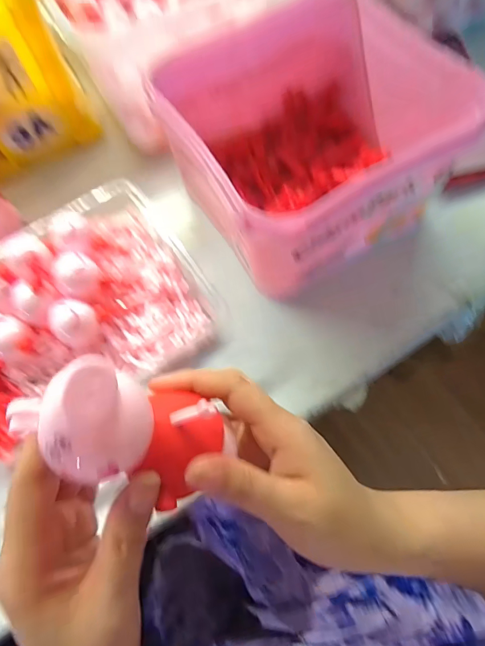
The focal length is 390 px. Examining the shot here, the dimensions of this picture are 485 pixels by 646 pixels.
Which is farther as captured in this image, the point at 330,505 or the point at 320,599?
the point at 320,599

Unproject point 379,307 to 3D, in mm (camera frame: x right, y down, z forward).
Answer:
(115, -12, 334)

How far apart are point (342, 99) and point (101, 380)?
14.98 inches

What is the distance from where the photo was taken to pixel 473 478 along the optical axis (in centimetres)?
92.7

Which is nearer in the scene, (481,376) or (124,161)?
(124,161)

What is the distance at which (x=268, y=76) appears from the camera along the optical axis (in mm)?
372

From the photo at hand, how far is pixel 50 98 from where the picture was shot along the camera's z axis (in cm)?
38.9

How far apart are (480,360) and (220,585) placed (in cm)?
86.7

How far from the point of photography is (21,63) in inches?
13.94

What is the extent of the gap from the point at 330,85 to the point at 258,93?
0.240 ft

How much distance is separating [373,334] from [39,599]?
0.906 feet

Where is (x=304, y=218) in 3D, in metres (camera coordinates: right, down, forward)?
(0.037, -0.062, 0.238)

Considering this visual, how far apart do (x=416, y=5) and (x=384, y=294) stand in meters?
0.327

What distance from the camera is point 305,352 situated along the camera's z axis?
31.6 centimetres

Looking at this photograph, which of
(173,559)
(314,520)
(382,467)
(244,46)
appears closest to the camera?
(314,520)

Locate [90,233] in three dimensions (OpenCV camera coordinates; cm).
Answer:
(-12.4, -7.3, 31.7)

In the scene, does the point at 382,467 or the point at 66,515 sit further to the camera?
the point at 382,467

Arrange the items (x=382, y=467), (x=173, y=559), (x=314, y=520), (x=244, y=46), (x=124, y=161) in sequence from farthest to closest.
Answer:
(x=382, y=467), (x=173, y=559), (x=124, y=161), (x=244, y=46), (x=314, y=520)

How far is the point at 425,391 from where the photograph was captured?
981 mm

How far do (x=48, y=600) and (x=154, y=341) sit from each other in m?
0.179

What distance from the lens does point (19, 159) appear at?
1.379ft

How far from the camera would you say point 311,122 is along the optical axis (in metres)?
0.393

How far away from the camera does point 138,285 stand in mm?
315
